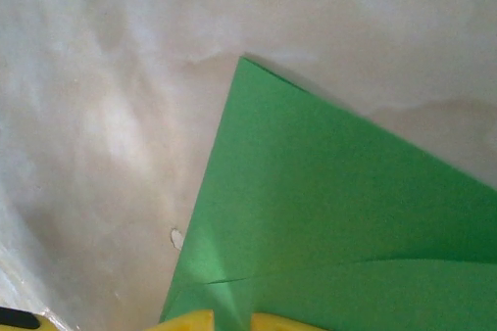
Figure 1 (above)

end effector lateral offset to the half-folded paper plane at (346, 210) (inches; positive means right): 0.7
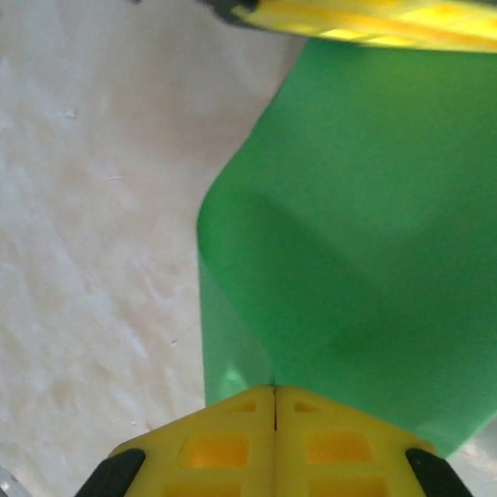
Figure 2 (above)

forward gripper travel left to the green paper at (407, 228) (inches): 1.1
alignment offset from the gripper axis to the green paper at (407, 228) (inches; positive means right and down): (1.4, -1.3)
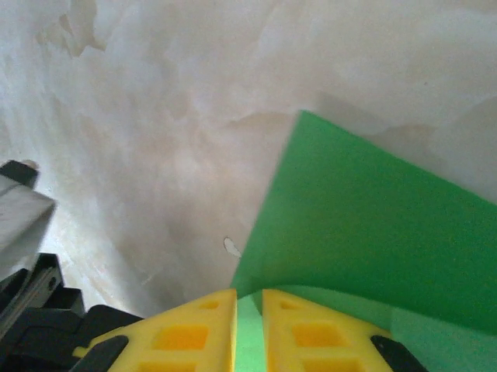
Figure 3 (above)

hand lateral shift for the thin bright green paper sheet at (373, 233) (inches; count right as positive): 1.2
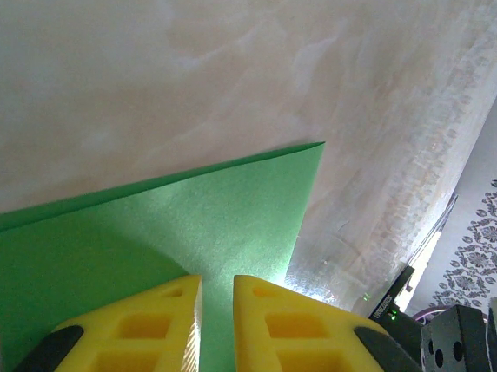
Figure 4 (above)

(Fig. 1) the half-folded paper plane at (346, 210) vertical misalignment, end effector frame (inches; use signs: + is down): -1.5
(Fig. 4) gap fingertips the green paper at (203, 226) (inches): 0.8
